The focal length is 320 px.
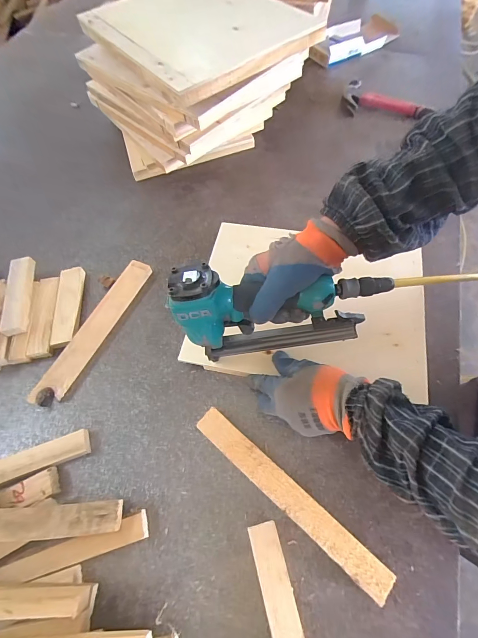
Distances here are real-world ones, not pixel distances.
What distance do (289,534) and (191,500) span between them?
13.1cm

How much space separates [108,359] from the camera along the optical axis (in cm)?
53.3

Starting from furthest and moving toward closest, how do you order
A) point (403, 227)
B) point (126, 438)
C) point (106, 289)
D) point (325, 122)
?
point (325, 122)
point (106, 289)
point (126, 438)
point (403, 227)

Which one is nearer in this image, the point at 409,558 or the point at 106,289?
the point at 409,558

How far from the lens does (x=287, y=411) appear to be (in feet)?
1.34

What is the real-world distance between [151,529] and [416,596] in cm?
32.5

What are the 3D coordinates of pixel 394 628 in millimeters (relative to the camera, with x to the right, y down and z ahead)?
(174, 346, 358)

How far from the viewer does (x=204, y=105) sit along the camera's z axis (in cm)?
51.0

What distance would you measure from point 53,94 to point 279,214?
0.84 metres

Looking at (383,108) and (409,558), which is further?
(383,108)

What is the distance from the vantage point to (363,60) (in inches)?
36.40

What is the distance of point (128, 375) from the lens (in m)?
0.52

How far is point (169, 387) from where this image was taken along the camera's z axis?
0.50 m

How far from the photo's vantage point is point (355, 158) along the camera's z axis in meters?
0.73

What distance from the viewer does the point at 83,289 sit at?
605 mm

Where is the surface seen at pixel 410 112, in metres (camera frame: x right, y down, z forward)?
(0.420, -0.505, 0.783)

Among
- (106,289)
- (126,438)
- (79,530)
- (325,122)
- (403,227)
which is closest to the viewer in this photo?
(403,227)

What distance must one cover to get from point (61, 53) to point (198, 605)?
158.7cm

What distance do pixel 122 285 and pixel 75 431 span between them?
0.26 meters

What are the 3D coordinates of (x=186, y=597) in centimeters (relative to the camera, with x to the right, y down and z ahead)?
(-6.1, 32.6, 37.5)

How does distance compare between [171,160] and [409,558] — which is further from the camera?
[171,160]

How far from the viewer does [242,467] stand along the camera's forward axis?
1.375 ft

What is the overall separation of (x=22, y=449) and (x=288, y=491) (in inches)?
15.35
